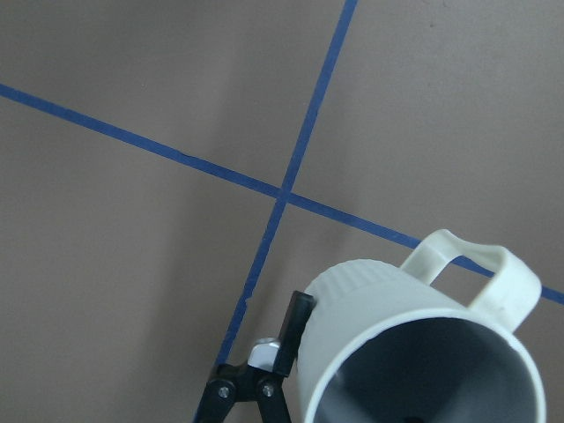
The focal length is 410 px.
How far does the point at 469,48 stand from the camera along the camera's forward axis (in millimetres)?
362

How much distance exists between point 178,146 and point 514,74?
1.005ft

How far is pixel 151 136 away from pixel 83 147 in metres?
0.062

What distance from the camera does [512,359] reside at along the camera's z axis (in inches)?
6.77

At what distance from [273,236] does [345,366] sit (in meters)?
0.170

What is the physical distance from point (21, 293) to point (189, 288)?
0.505 ft

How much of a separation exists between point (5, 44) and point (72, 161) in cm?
11.7

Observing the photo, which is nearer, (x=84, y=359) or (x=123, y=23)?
(x=123, y=23)

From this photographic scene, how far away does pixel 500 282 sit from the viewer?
17.6cm

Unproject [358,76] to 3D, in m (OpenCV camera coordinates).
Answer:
(0.067, -0.122, 0.363)

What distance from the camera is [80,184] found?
0.368 metres

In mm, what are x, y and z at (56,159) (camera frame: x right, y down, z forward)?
(-202, -48, 366)

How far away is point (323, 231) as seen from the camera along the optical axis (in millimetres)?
374

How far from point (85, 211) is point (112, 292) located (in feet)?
0.256

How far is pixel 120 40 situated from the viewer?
14.11 inches

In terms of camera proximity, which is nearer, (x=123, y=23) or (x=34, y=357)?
(x=123, y=23)

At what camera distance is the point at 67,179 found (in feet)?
1.206

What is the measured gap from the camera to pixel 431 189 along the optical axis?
0.372 metres

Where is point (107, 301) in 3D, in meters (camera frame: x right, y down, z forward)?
(-0.161, 0.081, 0.377)

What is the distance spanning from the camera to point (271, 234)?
37.4cm
